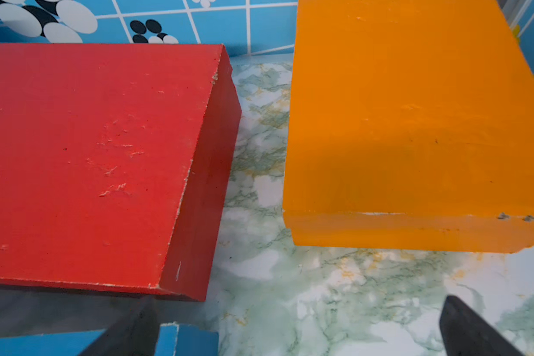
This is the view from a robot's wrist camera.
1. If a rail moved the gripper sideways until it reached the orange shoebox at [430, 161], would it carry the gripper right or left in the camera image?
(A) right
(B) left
(A)
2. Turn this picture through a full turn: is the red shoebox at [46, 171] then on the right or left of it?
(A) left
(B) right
(A)
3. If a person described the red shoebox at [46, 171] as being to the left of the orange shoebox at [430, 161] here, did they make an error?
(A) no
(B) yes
(A)
